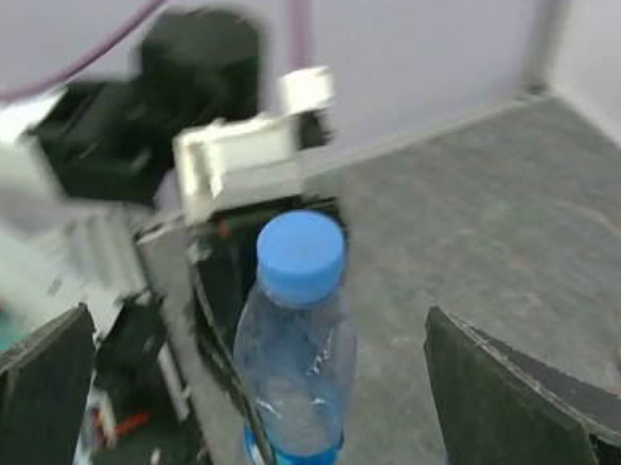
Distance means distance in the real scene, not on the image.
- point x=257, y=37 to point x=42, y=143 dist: 154 mm
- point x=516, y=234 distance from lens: 847 mm
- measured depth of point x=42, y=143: 377 mm
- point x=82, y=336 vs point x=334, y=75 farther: Point x=334, y=75
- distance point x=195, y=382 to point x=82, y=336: 607 mm
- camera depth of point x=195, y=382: 719 mm
